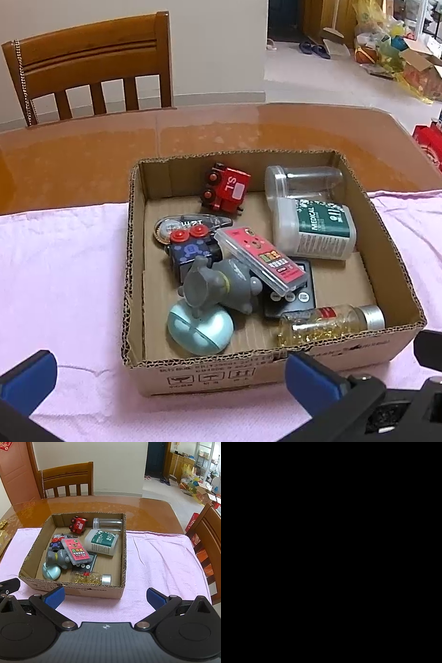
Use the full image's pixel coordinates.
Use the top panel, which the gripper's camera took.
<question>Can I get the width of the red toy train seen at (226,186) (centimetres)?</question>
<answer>4.5</answer>
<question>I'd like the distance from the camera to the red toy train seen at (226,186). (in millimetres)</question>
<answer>385</answer>
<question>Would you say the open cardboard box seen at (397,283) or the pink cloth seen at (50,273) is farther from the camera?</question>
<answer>pink cloth</answer>
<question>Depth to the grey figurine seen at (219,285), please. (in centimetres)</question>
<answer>28.3</answer>
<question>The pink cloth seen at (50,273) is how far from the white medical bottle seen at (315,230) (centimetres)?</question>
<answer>28.7</answer>
